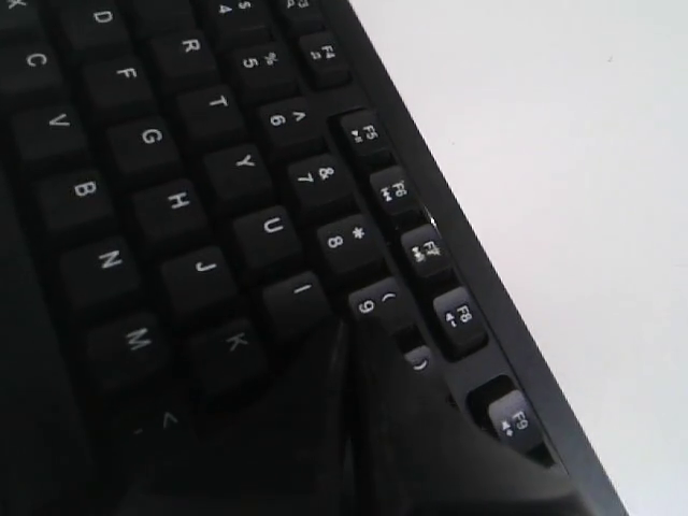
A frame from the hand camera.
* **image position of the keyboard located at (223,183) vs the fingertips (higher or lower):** higher
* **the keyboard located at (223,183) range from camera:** 5 inches
